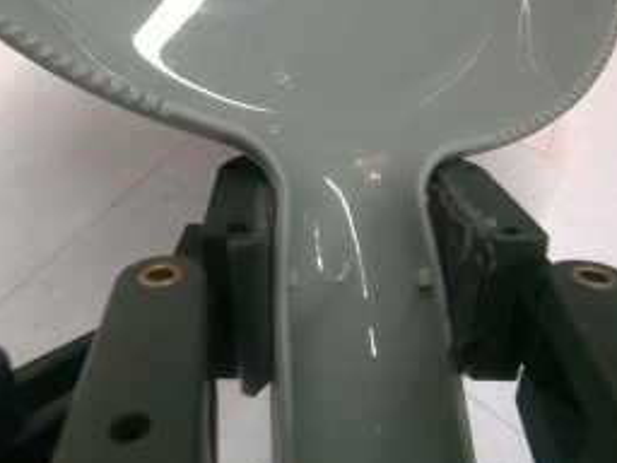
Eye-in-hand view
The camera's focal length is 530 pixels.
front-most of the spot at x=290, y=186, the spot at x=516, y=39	the spot at x=290, y=186
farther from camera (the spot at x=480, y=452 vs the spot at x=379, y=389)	the spot at x=480, y=452
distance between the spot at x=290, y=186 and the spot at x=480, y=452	110 mm
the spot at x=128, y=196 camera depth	183 mm
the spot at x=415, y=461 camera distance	81 mm
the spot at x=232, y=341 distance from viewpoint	85 mm
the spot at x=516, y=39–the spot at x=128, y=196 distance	132 mm
